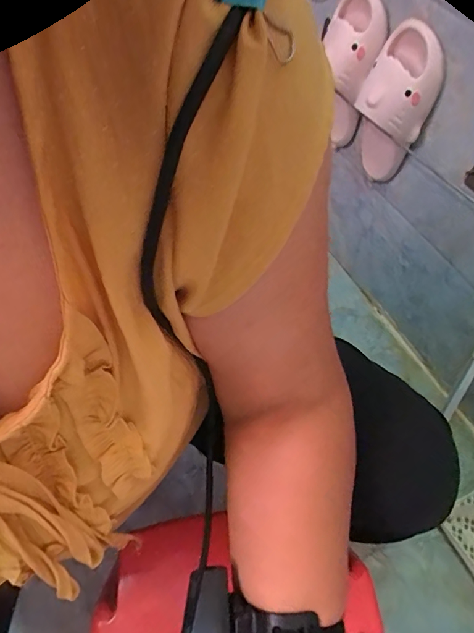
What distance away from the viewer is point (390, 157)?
2.367ft

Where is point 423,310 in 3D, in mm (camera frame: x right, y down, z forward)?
(379, -12, 817)

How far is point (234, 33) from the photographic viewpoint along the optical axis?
123mm

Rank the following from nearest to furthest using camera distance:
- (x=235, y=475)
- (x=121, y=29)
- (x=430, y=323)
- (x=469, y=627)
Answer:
(x=121, y=29) < (x=235, y=475) < (x=469, y=627) < (x=430, y=323)

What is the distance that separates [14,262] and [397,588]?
0.784 m

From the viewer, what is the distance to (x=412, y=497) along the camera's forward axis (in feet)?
1.162

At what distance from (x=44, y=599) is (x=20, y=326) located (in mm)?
732

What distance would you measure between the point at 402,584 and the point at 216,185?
0.780 metres

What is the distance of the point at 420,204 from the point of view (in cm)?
69.9

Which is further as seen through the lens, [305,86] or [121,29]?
[305,86]

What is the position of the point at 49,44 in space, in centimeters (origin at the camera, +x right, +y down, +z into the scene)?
(-5.7, -8.3, 12.3)

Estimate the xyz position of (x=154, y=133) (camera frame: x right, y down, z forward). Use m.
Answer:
(-0.027, -0.059, 0.130)

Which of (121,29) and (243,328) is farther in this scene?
(243,328)

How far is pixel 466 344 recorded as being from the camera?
76.5cm

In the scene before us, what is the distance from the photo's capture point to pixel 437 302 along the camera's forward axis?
77.0 cm

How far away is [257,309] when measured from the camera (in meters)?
0.212

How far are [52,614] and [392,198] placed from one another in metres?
0.946

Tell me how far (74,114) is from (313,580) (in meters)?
0.275

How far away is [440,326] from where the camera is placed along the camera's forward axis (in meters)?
0.797

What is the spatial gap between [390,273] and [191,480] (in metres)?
0.580

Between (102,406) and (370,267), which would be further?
(370,267)

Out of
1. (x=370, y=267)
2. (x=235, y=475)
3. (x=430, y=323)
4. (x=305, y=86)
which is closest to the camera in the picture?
(x=305, y=86)

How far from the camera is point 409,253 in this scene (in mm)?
780
